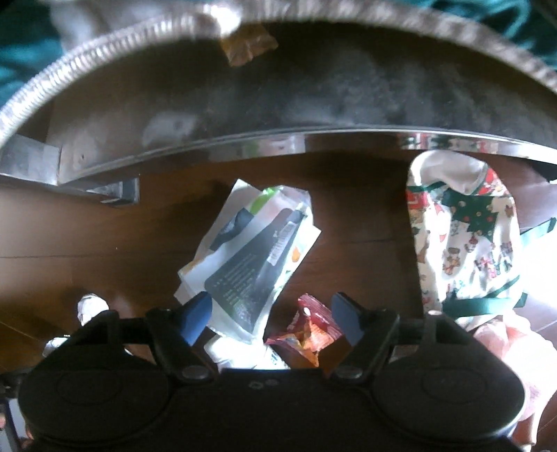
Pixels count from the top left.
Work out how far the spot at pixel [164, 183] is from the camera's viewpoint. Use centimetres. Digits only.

24.6

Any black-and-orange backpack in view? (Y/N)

N.

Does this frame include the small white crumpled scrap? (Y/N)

Y.

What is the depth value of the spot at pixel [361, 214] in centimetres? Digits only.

22.5

